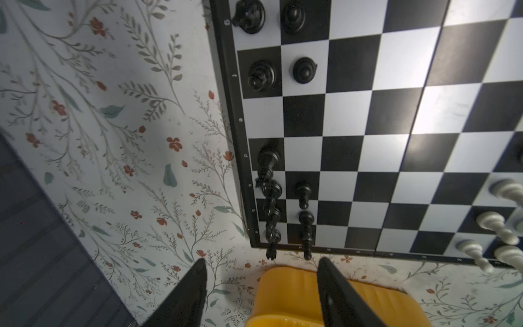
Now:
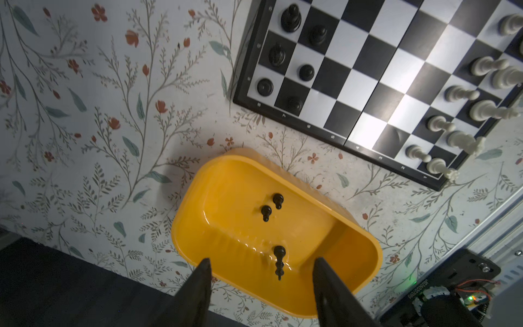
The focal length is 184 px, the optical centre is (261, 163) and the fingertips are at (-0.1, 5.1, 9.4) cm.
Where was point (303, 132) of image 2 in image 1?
[325, 253]
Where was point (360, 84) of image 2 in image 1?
[369, 210]
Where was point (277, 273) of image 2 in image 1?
out of view
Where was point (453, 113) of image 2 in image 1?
[512, 204]
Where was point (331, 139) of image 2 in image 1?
[357, 253]
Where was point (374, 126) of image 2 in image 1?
[402, 235]
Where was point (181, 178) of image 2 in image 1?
[236, 289]
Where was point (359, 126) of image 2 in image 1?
[384, 238]
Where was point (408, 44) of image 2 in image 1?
[411, 165]
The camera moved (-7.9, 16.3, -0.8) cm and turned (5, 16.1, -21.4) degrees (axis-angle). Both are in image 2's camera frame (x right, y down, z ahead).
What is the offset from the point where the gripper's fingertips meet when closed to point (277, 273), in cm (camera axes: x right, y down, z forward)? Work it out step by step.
Same point in image 1: out of view, so can't triangulate
Depth ≈ 26.7 cm
Right of the camera ≈ 2.2 cm
Down from the camera ≈ 14.9 cm
From the fingertips = (right, down, depth) - fingertips = (2.2, 14.9, 26.7) - (-0.1, 5.1, 9.4) = (2.3, 9.8, 17.3) cm
Between the fingers? no
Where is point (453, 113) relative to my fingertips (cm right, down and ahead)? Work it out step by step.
Same point in image 1: (512, 204)
Lens distortion: small
Without the rotation = (512, 204) rotated by (-5, -16.1, 21.4) degrees = (384, 271)
Disparity in y = 271 - 113 = 158 px
Pixels from centre = 271 - 163 = 108 px
Depth = (focal length × move down - pixels from centre × move ahead) / disparity = (184 × 16.3 - 108 × (-0.8)) / 158 = (2999.2 - (-86.4)) / 158 = 3085.6 / 158 = 19.5 cm
Right of the camera ≈ 20.4 cm
Down from the camera ≈ -5.1 cm
From the fingertips = (right, down, depth) - fingertips = (20.4, -5.1, 19.5) - (-0.1, 5.1, 9.4) = (20.5, -10.2, 10.1) cm
Between the fingers? no
